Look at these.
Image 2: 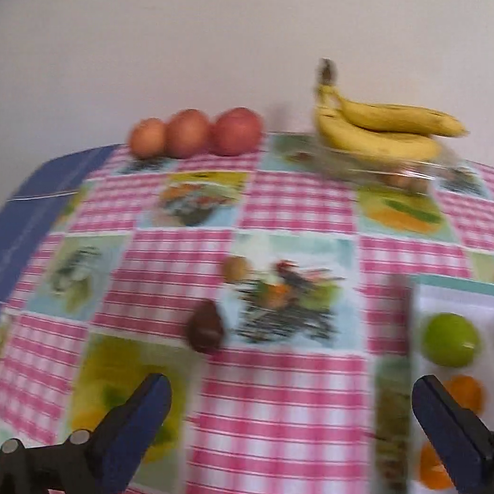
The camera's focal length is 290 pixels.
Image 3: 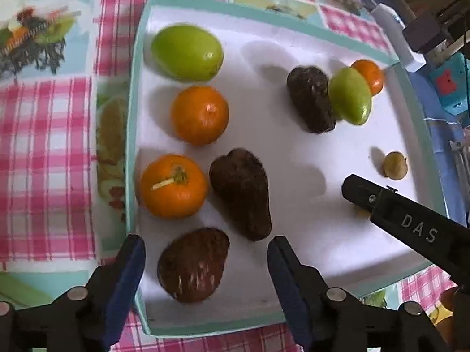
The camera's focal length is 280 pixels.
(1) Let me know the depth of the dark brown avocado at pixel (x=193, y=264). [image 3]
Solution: The dark brown avocado at pixel (x=193, y=264) sits about 0.130 m away.
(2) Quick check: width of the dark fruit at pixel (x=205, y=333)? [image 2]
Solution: That'd be about 0.031 m.
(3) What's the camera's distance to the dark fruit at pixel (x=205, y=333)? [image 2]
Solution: It's roughly 0.199 m from the lens.
